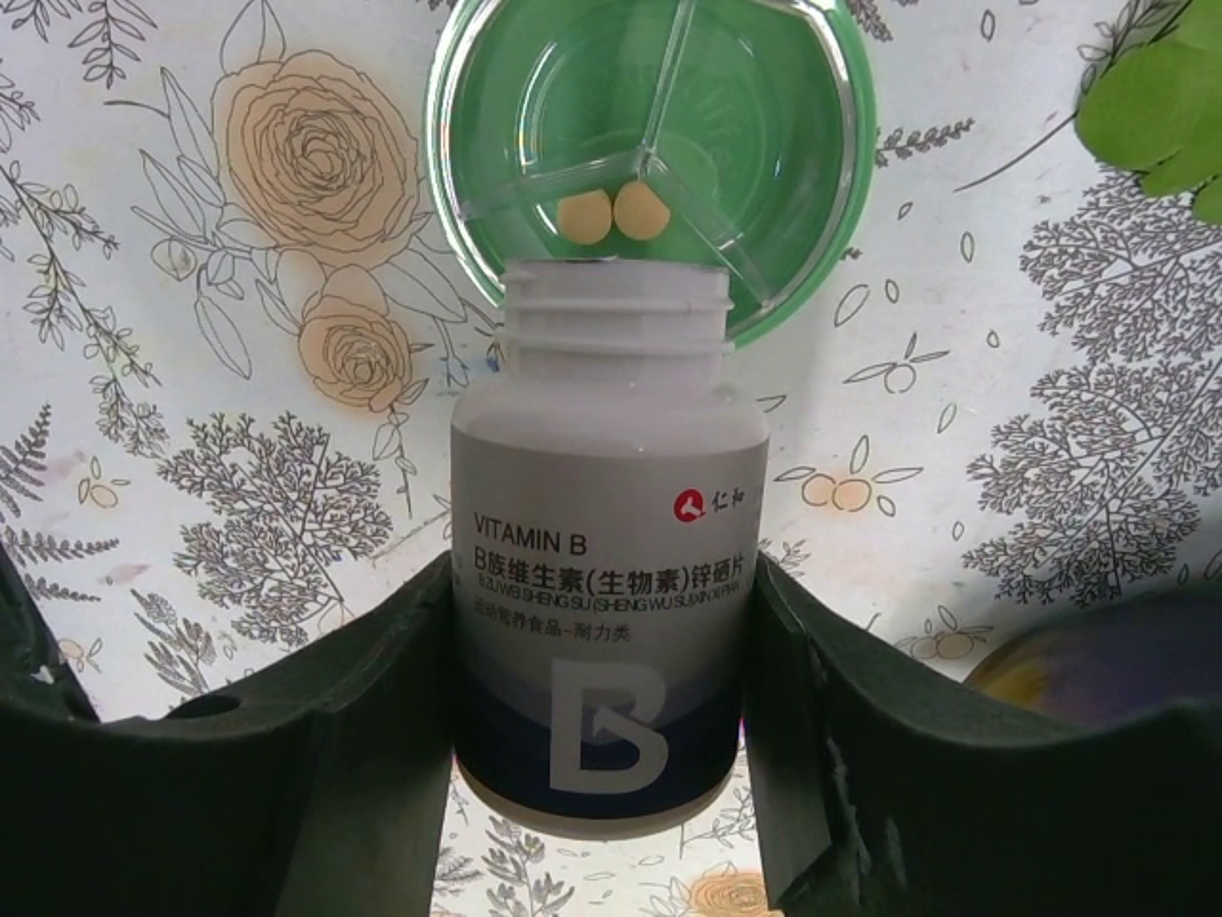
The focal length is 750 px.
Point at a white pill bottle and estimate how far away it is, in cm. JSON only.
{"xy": [608, 459], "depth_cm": 9.7}
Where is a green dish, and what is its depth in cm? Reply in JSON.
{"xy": [728, 104], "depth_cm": 12.7}
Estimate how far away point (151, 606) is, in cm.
22.1
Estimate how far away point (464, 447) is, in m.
0.108
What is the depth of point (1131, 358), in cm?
15.2
